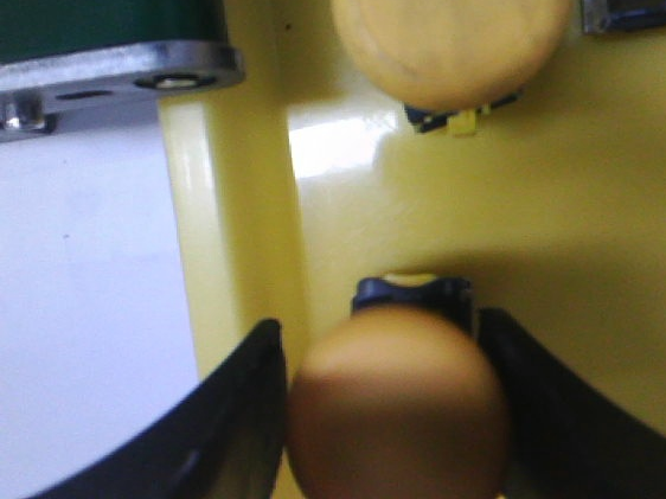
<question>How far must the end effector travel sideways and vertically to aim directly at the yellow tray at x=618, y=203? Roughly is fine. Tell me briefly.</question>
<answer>0.07m right and 0.01m up, roughly.</answer>
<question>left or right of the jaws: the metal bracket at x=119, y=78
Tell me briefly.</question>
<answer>left</answer>
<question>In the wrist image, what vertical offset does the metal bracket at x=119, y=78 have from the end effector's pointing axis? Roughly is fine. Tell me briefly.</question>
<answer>That's 0.05m up, gripper frame.</answer>
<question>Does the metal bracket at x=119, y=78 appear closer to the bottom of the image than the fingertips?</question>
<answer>No.</answer>
